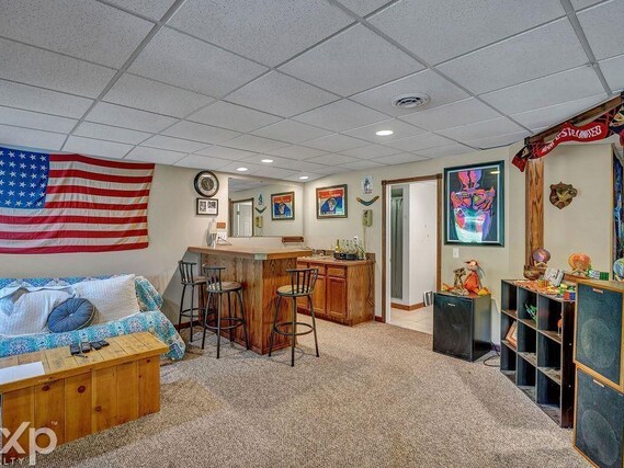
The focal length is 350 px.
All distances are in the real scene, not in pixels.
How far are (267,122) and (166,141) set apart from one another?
4.26 ft

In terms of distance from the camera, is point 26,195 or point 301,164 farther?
point 301,164

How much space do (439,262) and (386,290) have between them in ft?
3.26

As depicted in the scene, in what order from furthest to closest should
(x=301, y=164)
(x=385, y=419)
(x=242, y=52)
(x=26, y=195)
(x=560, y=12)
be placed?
(x=301, y=164)
(x=26, y=195)
(x=385, y=419)
(x=242, y=52)
(x=560, y=12)

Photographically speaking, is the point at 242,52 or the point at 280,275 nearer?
the point at 242,52

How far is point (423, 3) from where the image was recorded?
1415 mm

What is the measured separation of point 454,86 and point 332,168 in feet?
10.0

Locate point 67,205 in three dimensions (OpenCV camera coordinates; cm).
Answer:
(-285, -33, 413)

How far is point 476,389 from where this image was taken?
2.98 metres

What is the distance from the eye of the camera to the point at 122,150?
4.00m

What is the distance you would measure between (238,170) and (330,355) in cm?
305

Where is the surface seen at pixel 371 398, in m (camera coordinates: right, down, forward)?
(0.49, 1.34, 2.82)

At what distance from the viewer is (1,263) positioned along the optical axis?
3810 mm

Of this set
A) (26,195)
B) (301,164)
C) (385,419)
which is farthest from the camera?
(301,164)

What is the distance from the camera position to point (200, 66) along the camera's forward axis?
198 cm

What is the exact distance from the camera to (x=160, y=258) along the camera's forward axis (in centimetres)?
486

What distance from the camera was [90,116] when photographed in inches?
112

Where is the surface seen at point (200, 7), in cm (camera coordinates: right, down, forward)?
(-47, -95, 146)

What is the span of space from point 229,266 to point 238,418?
221 cm

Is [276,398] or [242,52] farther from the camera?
[276,398]

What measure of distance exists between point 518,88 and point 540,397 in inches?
93.0

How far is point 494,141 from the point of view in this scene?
3.61 meters

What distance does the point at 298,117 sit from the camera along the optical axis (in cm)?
288
